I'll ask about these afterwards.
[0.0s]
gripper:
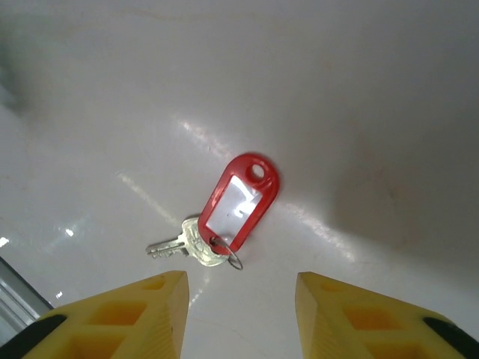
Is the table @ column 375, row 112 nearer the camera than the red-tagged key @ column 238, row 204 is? yes
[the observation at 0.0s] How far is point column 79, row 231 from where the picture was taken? around 18.3 cm
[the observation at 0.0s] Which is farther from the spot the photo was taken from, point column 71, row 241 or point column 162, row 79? point column 71, row 241
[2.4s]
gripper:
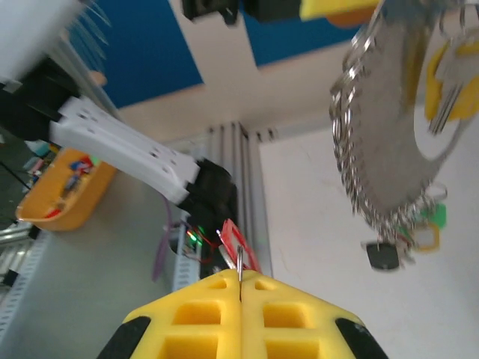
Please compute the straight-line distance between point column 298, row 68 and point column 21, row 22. around 51.8 cm
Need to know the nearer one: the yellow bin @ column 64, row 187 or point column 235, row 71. point column 235, row 71
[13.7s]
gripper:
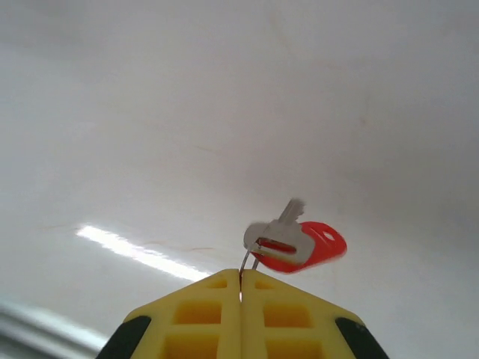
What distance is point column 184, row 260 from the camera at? around 19.3 cm
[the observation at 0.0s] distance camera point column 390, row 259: around 10.0 cm
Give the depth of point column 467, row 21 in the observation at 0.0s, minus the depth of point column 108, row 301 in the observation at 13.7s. -13.0 cm
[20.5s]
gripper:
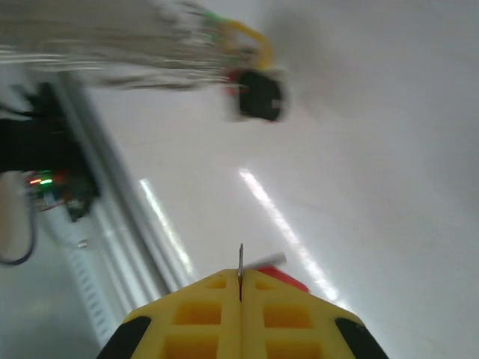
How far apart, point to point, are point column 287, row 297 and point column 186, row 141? around 20.4 cm
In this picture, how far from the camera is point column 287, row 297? around 7.3 cm
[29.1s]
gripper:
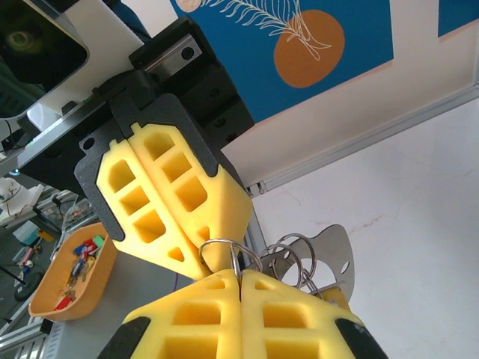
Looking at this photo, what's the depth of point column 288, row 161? around 82.3 cm
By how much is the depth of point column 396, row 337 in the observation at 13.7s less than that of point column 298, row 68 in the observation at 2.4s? 46.8 cm
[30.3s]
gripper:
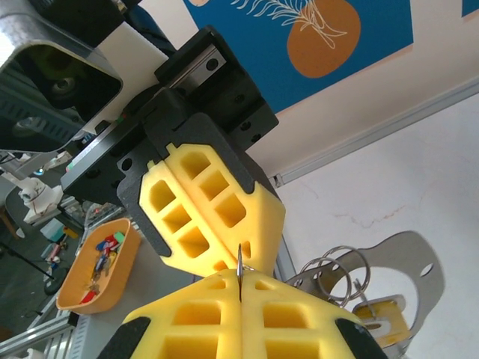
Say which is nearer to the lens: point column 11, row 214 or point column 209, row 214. point column 209, row 214
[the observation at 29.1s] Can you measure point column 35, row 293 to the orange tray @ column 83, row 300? around 15.3 cm
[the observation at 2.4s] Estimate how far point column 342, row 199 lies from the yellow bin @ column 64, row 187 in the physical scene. around 68.0 cm
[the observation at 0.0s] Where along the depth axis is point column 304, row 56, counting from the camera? around 8.8 cm
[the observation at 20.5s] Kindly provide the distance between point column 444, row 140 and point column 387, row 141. around 2.7 cm
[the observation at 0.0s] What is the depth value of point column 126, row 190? around 14.8 cm
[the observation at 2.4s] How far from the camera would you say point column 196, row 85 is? around 67.5 cm
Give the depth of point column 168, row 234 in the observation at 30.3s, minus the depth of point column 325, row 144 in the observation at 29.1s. -69.5 cm
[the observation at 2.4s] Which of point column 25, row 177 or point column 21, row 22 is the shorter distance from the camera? point column 21, row 22
